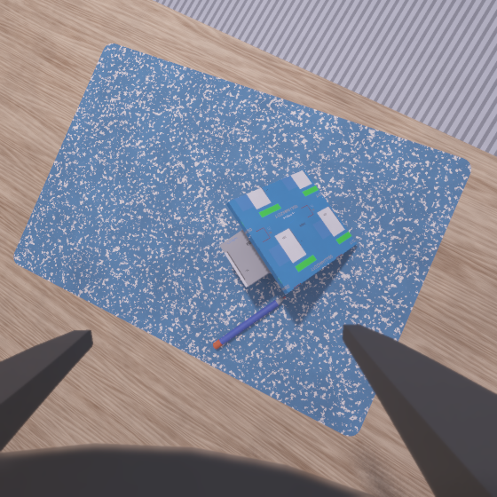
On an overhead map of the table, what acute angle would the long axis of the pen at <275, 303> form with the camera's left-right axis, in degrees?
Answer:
35
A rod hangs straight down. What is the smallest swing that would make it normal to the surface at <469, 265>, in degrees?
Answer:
0
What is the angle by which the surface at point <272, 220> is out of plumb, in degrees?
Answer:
56
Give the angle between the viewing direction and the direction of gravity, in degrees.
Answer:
9
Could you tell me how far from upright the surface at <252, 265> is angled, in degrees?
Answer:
90
